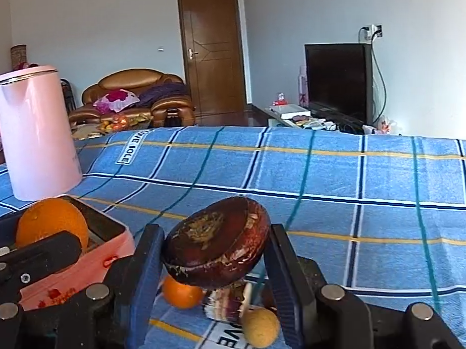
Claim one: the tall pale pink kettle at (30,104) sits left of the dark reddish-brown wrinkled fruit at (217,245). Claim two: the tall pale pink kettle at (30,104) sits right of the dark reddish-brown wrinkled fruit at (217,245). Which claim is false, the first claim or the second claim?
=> the second claim
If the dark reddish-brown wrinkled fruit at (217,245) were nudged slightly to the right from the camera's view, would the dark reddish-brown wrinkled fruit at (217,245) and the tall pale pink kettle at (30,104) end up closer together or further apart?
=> further apart
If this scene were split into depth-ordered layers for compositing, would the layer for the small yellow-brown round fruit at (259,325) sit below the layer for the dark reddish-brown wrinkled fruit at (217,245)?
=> yes
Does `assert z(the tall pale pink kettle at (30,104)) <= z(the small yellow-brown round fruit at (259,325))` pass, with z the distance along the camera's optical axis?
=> no
